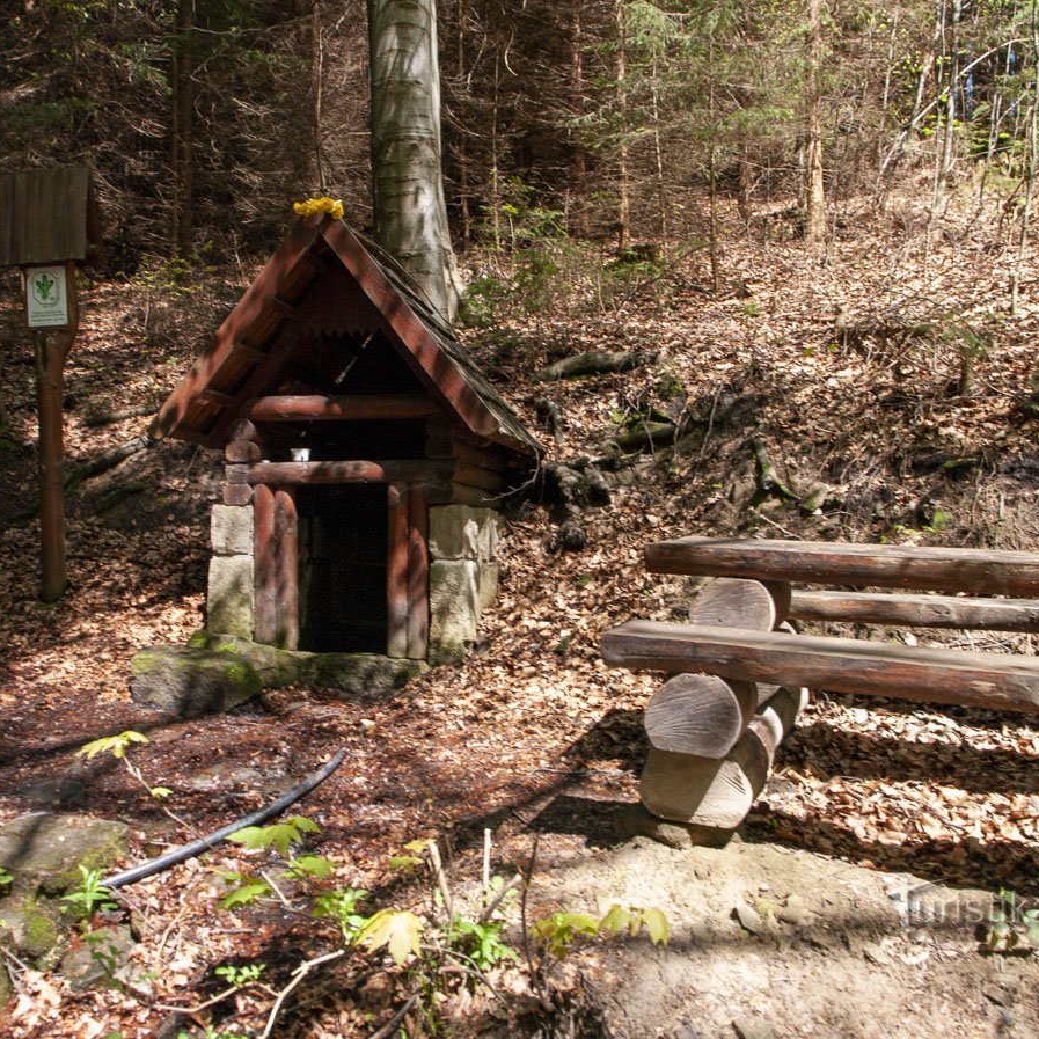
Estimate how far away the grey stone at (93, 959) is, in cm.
328.5
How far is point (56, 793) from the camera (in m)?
4.523
